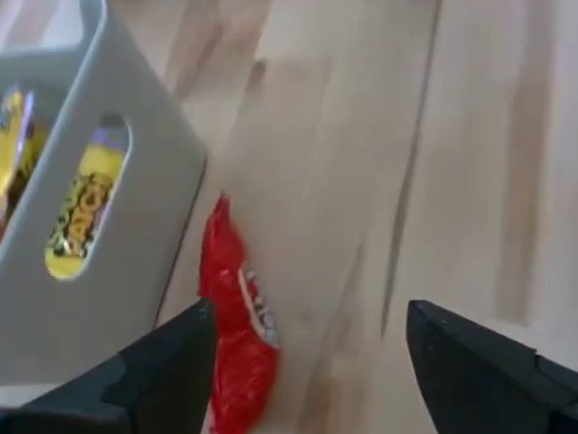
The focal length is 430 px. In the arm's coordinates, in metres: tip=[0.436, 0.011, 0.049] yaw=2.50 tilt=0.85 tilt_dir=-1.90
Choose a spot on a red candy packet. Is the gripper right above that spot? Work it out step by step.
Red candy packet: at (239, 340)
Spot straight below the gripper: (348, 353)
Offset right in the image ≈ -0.034 m
Offset up in the image ≈ 0.004 m
Image right, in the arm's axes = (cos(yaw), sin(yaw)) = (cos(2.50), sin(2.50)) = (-0.801, 0.598)
Image up, in the arm's axes = (-sin(yaw), cos(yaw)) = (-0.598, -0.801)
Move = offset right × image right + offset up × image up = -0.034 × (-0.801, 0.598) + 0.004 × (-0.598, -0.801) = (0.025, -0.024) m
Goal = tip + move = (0.436, 0.011) + (0.025, -0.024) = (0.461, -0.013) m
Length of the move = √(0.025² + (-0.024)²) = 0.035 m
Lined up (within 0.02 m)? 0.035 ≥ 0.02, so no
